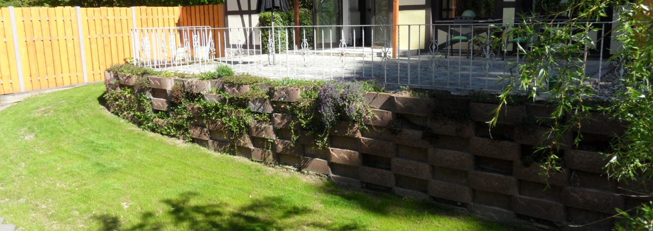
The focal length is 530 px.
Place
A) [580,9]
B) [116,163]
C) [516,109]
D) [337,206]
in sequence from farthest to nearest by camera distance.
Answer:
[116,163] → [337,206] → [516,109] → [580,9]

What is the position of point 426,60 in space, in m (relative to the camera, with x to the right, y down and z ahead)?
(1.73, -0.95, 9.20)

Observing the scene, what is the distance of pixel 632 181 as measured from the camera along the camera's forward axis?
14.0ft

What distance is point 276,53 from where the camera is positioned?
1126 centimetres

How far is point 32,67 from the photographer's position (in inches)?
466

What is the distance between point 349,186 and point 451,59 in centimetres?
377

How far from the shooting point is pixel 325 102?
593 centimetres

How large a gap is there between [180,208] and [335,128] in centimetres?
188

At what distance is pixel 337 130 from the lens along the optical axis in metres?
6.04

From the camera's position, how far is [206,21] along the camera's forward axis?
1587cm

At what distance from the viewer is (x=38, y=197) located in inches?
236

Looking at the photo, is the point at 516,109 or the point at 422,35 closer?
the point at 516,109

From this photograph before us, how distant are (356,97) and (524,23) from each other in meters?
2.88

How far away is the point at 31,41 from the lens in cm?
1178

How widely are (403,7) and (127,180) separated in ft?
23.2

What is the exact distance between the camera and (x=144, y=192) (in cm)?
601

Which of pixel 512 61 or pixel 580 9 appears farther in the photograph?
pixel 512 61

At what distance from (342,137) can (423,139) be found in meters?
1.06

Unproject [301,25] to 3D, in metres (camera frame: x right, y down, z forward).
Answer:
(-0.65, -2.36, 13.94)

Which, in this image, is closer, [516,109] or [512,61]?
[516,109]

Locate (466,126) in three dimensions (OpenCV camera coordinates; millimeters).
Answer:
(1333, 108, 5075)

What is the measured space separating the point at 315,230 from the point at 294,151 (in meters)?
1.60

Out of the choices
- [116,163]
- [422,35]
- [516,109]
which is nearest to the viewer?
[516,109]
